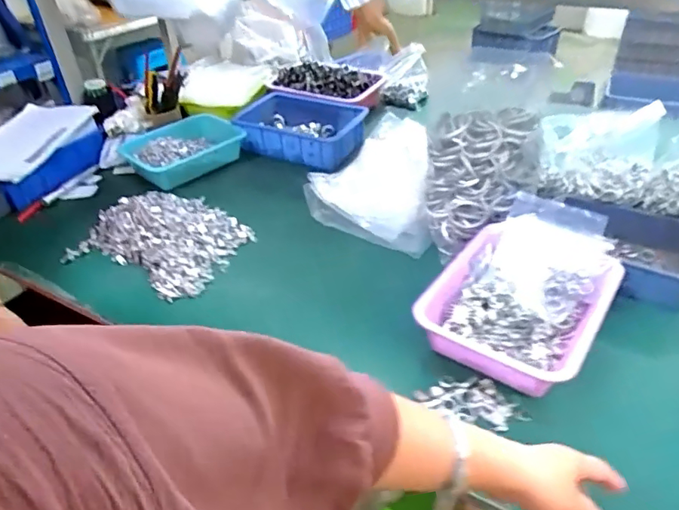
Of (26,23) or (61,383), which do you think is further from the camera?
(26,23)

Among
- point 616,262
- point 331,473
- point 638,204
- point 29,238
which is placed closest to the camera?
point 331,473

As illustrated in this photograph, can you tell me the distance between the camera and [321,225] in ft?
3.439

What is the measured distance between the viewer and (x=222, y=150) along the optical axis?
117.7 cm

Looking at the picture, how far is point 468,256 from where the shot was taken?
0.840 meters

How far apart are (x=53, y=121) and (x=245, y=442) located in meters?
1.074

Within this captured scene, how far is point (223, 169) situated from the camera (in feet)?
3.899

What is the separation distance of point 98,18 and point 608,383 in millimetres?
2128

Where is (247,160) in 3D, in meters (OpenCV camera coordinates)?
(-0.212, -0.218, 1.211)

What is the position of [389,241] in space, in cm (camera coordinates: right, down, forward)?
(9.5, -2.6, 99.2)

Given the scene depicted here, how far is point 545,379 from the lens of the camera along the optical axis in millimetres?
649

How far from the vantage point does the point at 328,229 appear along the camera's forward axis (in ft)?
3.432

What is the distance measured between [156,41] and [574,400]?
222.0cm

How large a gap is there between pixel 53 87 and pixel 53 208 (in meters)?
1.357

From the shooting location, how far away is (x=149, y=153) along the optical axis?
3.683 feet

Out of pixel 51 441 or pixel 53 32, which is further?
pixel 53 32

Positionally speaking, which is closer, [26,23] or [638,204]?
[638,204]

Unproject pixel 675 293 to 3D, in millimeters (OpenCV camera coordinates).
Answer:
(555, 64, 867)

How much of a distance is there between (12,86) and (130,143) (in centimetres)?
125.8

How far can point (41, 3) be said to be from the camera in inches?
44.06

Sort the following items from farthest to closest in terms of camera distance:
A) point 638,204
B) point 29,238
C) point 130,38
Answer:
point 130,38 → point 29,238 → point 638,204

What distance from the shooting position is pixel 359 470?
347 mm

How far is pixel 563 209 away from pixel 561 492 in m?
0.560
